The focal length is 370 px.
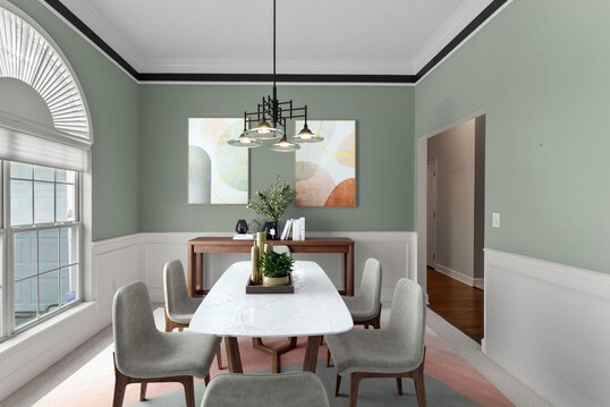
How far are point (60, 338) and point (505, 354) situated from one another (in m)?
3.43

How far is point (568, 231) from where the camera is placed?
2.21m

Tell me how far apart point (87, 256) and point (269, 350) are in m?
1.90

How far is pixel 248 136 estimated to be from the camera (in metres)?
2.57

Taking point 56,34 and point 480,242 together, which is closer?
point 56,34

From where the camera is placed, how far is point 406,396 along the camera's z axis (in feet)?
7.75

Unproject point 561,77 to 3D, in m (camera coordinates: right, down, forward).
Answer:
(1.53, -0.75, 2.24)

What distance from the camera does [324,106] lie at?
4456mm

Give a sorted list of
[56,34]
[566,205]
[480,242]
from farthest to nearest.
[480,242] → [56,34] → [566,205]

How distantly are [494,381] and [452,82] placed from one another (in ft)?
8.47

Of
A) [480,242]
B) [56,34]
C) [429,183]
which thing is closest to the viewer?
[56,34]

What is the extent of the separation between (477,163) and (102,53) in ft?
16.7

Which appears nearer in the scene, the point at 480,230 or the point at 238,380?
the point at 238,380

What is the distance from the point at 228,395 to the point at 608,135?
2.18 meters

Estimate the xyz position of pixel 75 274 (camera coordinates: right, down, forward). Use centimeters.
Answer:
(-205, 64, 319)

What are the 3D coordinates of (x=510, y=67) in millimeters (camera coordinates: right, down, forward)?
(1479, -982, 2697)

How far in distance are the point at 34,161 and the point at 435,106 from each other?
3672 mm

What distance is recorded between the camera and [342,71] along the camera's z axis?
4.41 m

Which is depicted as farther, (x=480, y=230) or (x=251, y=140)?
(x=480, y=230)

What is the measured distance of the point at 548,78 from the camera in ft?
7.71

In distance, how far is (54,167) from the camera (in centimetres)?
277

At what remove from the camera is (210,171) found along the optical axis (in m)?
4.38

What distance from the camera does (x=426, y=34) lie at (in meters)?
3.70
